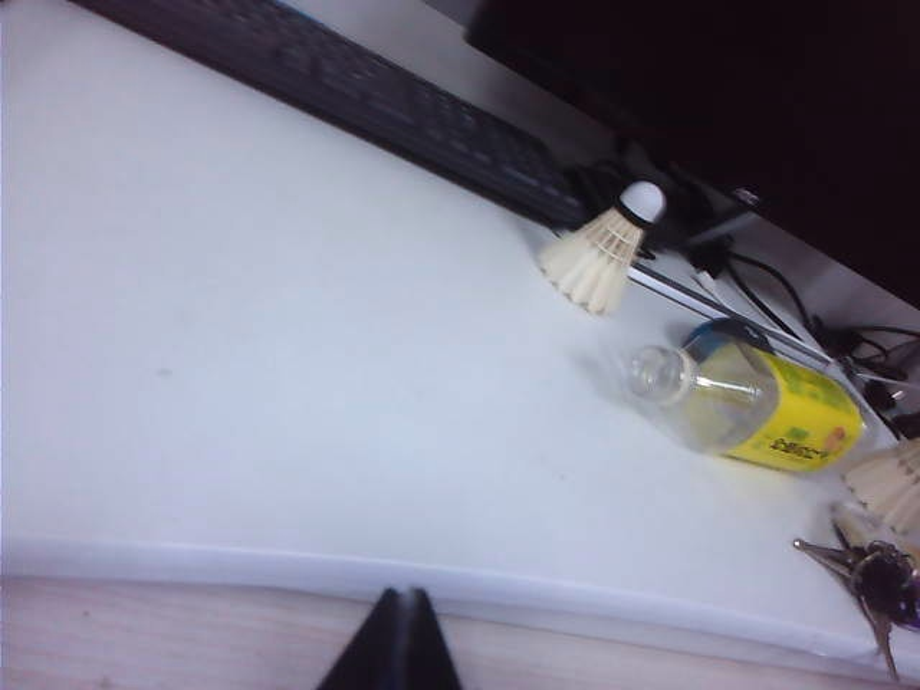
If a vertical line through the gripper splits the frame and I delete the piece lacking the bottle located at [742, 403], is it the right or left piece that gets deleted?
left
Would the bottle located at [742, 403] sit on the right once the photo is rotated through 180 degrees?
no
